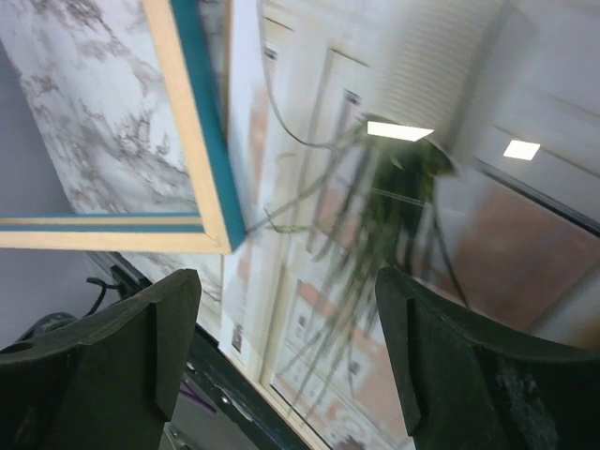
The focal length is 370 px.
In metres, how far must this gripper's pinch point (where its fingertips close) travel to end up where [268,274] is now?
0.093

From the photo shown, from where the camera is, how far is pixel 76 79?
0.352 meters

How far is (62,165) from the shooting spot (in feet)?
1.793

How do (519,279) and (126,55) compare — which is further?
(126,55)

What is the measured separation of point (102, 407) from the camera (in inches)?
3.02

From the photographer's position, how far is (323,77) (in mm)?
144

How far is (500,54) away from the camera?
0.100m

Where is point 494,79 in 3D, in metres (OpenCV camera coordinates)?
(0.055, -0.042, 0.104)

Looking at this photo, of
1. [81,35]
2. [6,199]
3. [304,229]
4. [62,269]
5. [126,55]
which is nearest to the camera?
[304,229]

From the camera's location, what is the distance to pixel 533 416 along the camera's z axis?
5.5 cm

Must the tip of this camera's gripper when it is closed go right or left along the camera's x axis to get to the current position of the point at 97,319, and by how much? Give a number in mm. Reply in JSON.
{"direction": "left", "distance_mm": 45}

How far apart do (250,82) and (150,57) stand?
105mm

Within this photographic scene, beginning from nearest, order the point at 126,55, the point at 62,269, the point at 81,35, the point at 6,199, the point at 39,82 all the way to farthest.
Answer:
the point at 126,55 < the point at 81,35 < the point at 39,82 < the point at 6,199 < the point at 62,269

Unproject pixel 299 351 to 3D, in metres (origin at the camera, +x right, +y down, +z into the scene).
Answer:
(-0.002, 0.086, 0.255)

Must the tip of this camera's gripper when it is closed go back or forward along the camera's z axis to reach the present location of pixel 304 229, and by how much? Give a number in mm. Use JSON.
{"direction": "forward", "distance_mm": 45}

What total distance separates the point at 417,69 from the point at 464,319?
7.8 cm

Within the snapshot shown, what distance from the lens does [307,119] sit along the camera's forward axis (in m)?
0.160

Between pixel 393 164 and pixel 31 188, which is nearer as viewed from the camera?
pixel 393 164

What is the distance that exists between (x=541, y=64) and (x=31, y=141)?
0.721 m

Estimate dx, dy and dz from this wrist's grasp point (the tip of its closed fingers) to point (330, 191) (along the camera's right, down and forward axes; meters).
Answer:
(0.019, -0.036, 0.020)

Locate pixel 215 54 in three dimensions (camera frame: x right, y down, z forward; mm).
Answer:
(-44, -87, 184)

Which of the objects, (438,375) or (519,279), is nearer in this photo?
(438,375)

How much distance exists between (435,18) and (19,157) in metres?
0.701

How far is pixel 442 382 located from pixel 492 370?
0.025 m

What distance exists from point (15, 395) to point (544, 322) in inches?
5.65

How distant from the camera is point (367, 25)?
0.403ft

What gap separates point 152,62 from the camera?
9.36 inches
